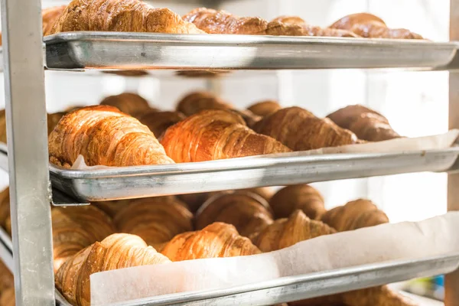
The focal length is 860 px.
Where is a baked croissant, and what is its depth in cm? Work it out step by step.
Location: (216, 138)
Edge pixels: (164, 137), (289, 149)
Apparent size = sqrt((289 - 164)^2 + (149 - 137)^2) = 126 px
True size ≈ 12.5 cm
Depth = focal length * true size / apparent size = 860 * 12.5 / 126 = 85.3 cm
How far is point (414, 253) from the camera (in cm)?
88.2
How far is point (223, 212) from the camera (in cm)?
101.3
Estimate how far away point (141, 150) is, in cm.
76.8
